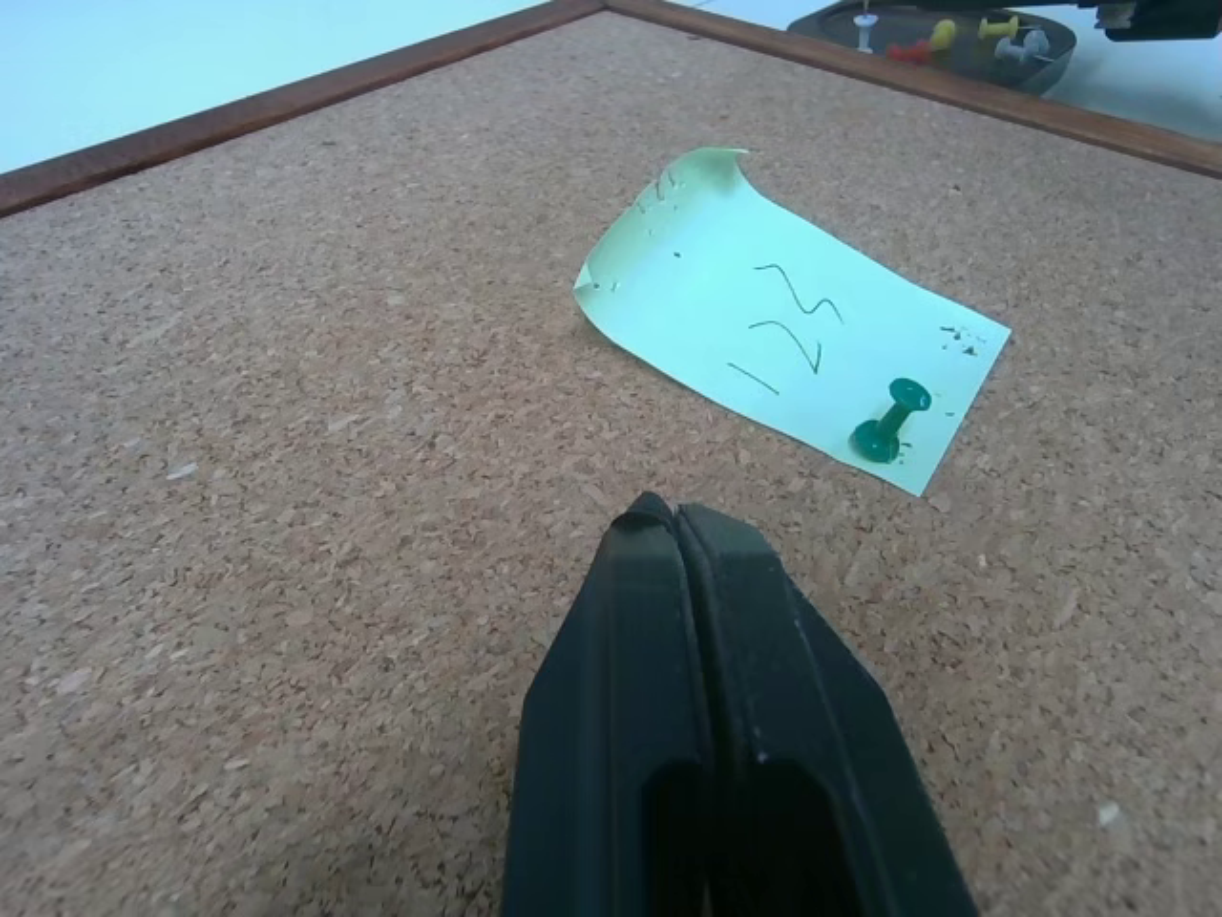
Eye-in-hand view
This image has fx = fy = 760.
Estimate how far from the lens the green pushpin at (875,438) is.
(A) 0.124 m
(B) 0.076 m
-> (A) 0.124 m
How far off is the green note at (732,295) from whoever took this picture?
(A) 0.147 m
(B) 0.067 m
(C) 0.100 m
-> (A) 0.147 m
